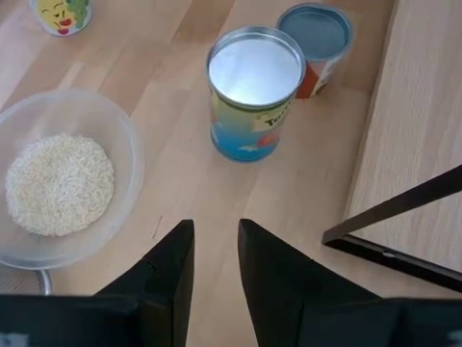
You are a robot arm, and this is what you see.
Which of the gripper's sides, left or right, faces the blue-topped can at (x=312, y=39) from the wrist camera's view?
Answer: Right
In pixel coordinates where y counts downward from the top row, which of the white-topped can at (x=255, y=92) or the blue-topped can at (x=312, y=39) has the smaller y value?
Answer: The blue-topped can
